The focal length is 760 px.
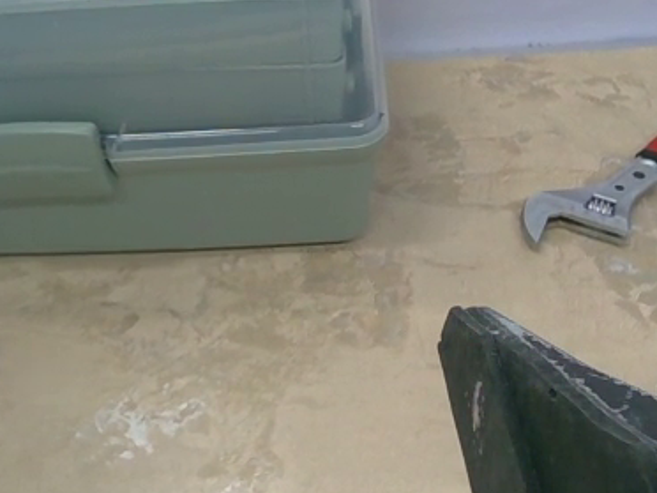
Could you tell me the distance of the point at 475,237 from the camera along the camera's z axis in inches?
21.22

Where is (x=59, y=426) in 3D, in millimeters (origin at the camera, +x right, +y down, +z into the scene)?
(-163, 108, 453)

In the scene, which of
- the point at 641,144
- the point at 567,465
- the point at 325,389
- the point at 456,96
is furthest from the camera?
the point at 456,96

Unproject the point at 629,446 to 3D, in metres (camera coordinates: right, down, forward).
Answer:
(0.031, 0.021, 0.084)

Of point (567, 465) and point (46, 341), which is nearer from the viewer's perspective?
point (567, 465)

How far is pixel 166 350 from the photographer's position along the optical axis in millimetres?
486

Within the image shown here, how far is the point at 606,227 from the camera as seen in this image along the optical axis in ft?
1.72

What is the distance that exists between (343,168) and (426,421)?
0.15 m

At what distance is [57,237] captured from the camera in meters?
0.51

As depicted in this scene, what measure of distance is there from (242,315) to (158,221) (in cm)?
8.4

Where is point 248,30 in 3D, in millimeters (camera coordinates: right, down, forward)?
(-44, -117, 401)

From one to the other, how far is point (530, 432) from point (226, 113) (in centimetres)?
35.6

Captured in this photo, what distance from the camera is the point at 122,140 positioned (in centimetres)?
44.3

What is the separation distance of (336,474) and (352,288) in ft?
0.42

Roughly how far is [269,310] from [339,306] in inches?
1.83

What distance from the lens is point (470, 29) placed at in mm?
685

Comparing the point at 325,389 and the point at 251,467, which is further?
the point at 325,389

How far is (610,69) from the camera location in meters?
0.66

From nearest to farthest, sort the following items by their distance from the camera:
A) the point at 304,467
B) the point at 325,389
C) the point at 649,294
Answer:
the point at 304,467 → the point at 325,389 → the point at 649,294

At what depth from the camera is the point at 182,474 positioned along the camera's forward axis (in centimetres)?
43.2

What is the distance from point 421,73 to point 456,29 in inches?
2.46

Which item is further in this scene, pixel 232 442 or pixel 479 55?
pixel 479 55

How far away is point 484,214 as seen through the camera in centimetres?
55.2
